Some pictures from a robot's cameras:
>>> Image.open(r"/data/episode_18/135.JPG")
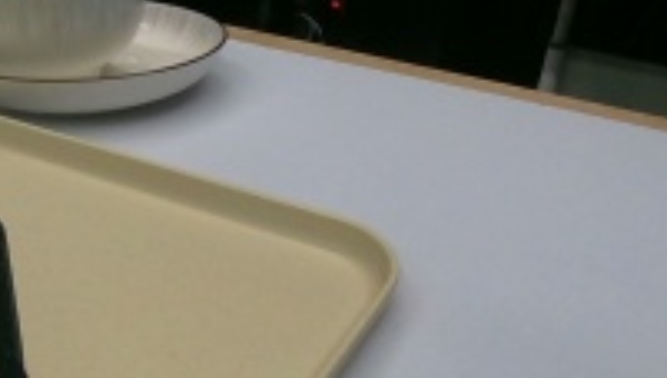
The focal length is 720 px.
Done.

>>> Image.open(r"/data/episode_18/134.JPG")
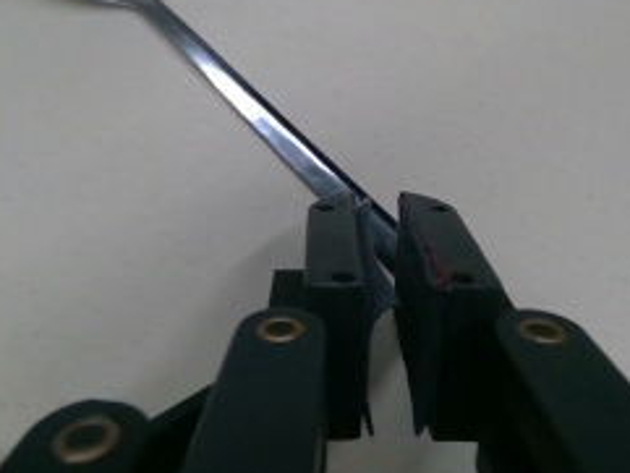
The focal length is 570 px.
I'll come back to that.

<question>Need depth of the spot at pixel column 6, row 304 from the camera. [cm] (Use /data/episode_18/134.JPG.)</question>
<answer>11.4 cm, roughly.</answer>
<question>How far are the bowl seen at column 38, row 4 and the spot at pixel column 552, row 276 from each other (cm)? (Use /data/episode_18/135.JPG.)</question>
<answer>26.5 cm</answer>
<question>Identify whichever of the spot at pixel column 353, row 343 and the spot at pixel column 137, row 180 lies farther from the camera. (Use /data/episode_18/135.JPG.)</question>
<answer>It's the spot at pixel column 137, row 180.</answer>
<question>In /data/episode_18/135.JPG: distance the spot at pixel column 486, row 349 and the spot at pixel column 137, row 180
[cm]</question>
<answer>Straight line: 16.0 cm.</answer>
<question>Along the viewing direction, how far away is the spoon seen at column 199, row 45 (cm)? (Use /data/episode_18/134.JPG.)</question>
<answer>I'd estimate 13.7 cm.</answer>
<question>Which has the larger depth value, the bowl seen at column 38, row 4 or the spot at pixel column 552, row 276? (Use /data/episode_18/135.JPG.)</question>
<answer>The bowl seen at column 38, row 4 is the farther one.</answer>
